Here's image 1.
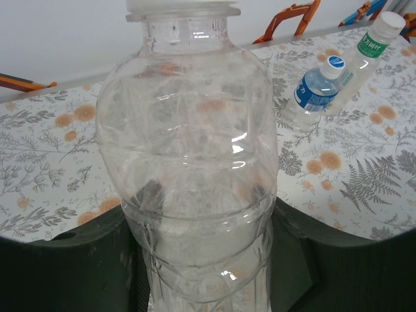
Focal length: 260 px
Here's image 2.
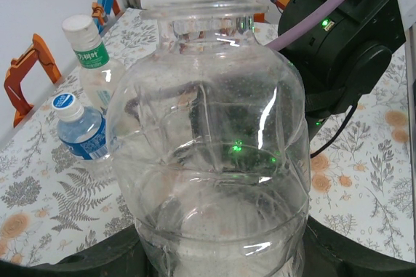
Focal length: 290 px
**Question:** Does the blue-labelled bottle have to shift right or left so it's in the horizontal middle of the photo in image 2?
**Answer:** right

